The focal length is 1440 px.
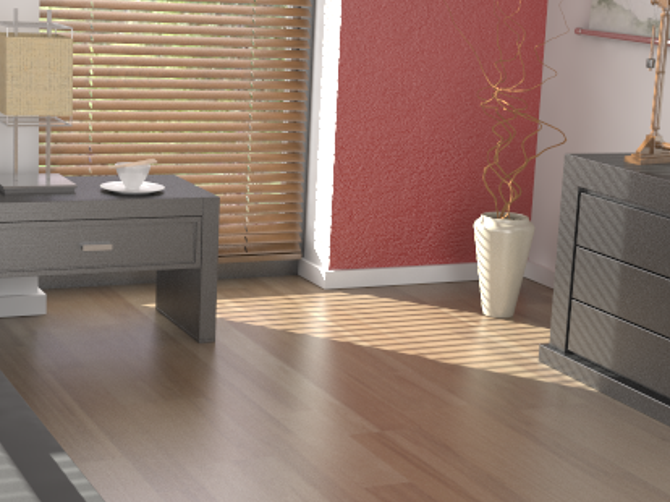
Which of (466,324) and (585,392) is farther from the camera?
(466,324)

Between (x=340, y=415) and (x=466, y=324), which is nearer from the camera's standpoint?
(x=340, y=415)

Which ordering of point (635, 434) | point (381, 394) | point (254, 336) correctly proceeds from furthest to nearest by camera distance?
point (254, 336) > point (381, 394) > point (635, 434)

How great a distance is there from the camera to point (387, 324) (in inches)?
175

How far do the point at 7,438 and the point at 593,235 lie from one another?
1.78 m

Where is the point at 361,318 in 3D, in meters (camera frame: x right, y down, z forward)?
(0.09, 0.21, 4.51)

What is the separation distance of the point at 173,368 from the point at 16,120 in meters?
0.82

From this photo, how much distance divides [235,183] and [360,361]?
1.13 metres

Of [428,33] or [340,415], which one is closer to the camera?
[340,415]

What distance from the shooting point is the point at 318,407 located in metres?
3.60

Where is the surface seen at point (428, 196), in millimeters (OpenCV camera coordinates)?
(325, -188, 4982)

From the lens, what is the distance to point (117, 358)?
3.95 meters

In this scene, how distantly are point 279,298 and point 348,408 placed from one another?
1.15m

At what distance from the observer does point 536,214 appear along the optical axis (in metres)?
5.15

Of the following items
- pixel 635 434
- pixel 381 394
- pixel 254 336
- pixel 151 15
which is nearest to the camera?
pixel 635 434

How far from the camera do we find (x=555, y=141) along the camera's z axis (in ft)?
16.4

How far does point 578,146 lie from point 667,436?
1617 millimetres

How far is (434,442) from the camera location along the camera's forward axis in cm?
337

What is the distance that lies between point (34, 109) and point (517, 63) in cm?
182

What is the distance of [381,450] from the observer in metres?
3.30

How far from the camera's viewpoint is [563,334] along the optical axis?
402 cm

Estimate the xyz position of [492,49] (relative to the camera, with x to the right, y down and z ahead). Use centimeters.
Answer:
(55, -70, 497)

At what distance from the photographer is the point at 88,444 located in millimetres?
3271
